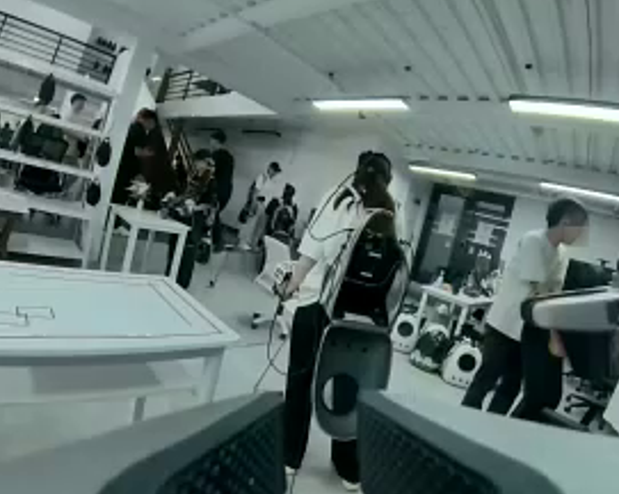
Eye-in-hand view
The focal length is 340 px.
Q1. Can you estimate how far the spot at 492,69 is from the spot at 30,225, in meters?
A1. My estimate is 4.858 m.

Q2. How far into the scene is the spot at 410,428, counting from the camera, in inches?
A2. 3.4 in or so.

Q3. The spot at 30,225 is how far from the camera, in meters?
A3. Depth: 3.186 m.

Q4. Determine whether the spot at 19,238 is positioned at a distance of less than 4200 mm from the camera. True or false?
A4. true

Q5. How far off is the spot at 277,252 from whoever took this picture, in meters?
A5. Roughly 3.059 m from the viewpoint.

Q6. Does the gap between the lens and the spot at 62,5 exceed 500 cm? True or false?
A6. false

